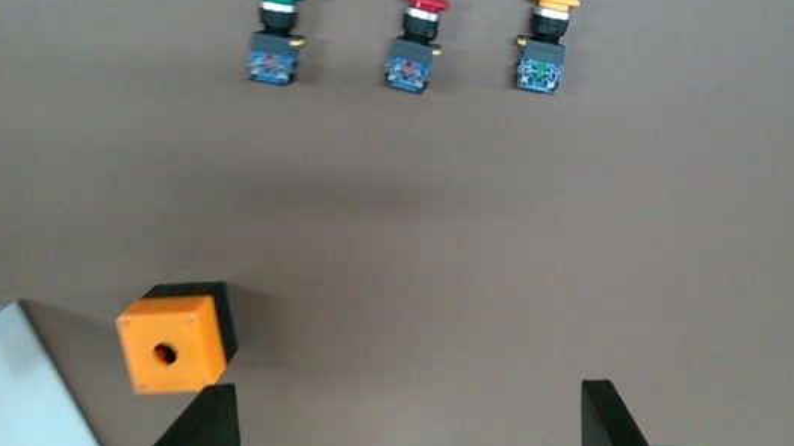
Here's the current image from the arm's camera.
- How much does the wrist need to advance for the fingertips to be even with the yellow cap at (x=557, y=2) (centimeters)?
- 32 centimeters
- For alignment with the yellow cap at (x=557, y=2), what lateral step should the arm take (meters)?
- Right by 0.10 meters
